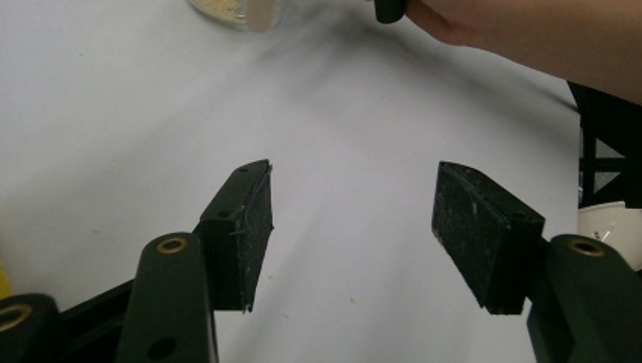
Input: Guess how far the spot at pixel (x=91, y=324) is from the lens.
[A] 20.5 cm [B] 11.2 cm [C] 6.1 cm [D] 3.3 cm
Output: [C]
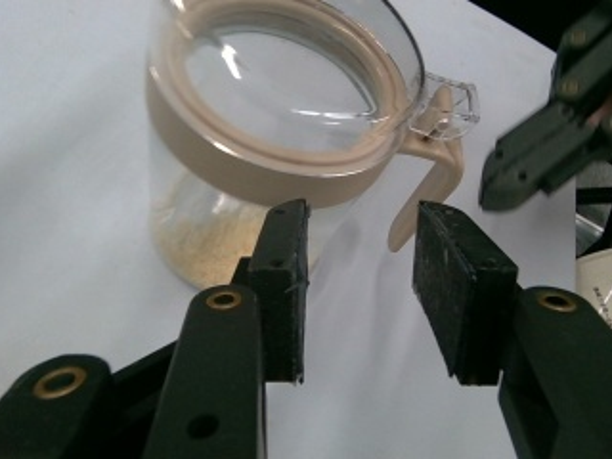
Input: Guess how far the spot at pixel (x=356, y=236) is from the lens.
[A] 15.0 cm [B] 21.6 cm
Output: [B]
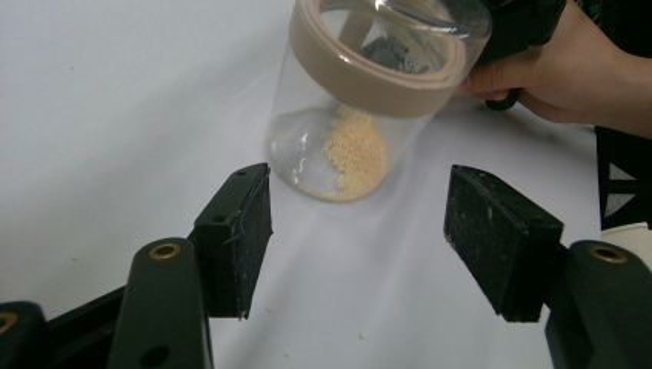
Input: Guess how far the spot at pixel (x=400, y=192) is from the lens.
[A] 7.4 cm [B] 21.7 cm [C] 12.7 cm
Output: [B]
